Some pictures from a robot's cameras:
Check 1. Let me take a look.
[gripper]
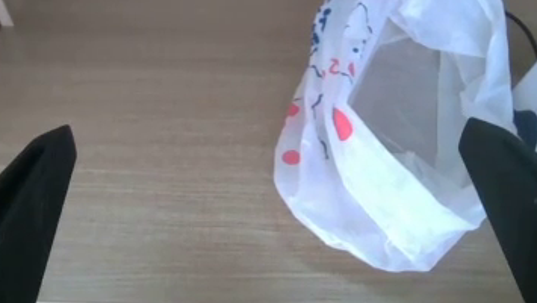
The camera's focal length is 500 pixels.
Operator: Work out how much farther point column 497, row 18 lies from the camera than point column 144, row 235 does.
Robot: roughly 84 mm
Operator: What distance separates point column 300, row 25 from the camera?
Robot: roughly 592 mm
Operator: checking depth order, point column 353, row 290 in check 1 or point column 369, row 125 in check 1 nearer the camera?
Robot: point column 353, row 290 in check 1
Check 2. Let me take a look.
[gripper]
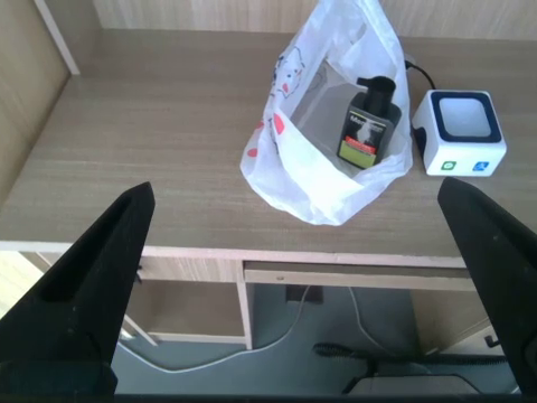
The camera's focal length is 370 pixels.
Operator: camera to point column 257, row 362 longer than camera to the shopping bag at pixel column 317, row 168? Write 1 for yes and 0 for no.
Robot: 1
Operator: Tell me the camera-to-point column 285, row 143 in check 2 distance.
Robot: roughly 429 mm
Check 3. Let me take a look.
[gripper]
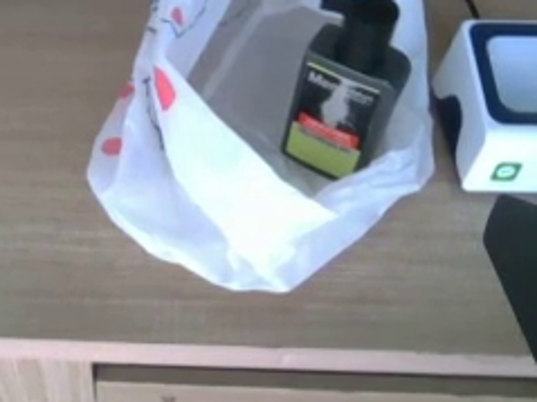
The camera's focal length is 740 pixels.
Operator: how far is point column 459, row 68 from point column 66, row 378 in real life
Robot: roughly 345 mm
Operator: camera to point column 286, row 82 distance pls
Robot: roughly 587 mm
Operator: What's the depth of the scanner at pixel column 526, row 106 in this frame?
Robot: roughly 527 mm
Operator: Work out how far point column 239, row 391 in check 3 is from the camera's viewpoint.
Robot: roughly 540 mm
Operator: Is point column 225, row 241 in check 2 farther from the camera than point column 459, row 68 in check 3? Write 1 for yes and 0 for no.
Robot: 0
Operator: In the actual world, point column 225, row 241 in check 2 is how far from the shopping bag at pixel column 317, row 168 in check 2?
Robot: roughly 140 mm
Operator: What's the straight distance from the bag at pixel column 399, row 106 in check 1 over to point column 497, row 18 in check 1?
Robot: roughly 119 mm
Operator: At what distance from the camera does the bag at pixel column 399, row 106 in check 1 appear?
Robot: roughly 535 mm
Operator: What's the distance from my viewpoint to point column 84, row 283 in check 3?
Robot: roughly 450 mm
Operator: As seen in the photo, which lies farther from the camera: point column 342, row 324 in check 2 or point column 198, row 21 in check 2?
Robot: point column 342, row 324 in check 2
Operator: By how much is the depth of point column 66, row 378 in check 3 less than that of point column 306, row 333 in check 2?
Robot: 560 mm
